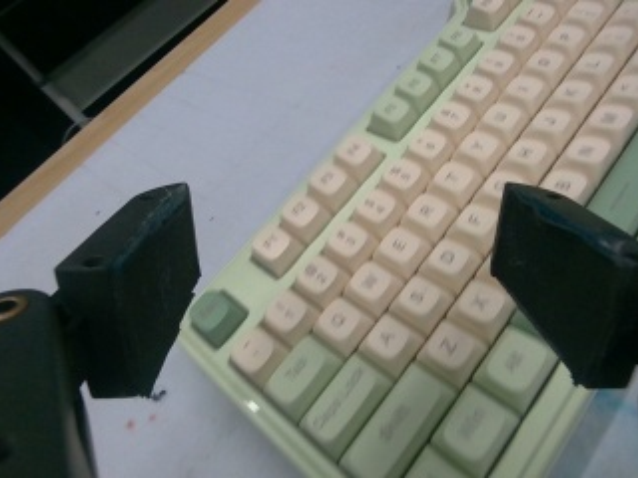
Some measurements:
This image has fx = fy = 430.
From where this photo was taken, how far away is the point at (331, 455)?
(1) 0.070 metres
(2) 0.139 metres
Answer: 2
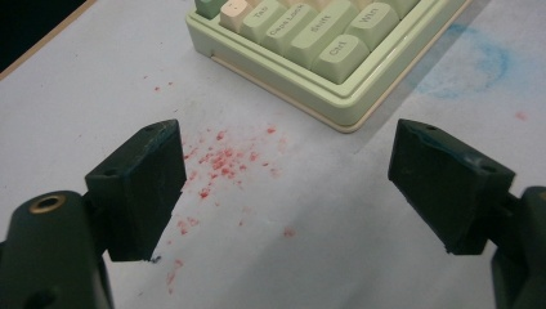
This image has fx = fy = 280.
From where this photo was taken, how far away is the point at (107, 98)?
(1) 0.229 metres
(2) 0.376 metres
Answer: 1
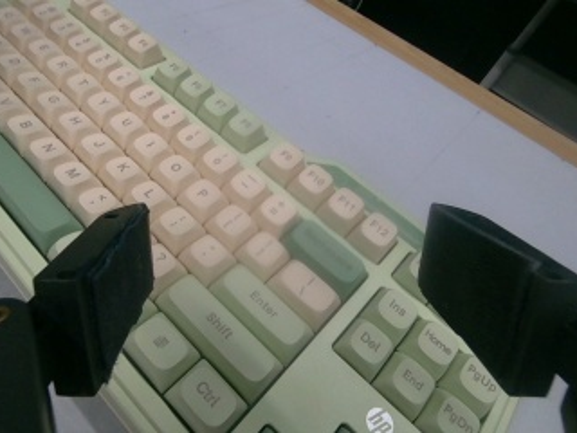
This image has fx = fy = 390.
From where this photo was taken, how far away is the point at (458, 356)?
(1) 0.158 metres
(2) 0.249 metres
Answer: 1
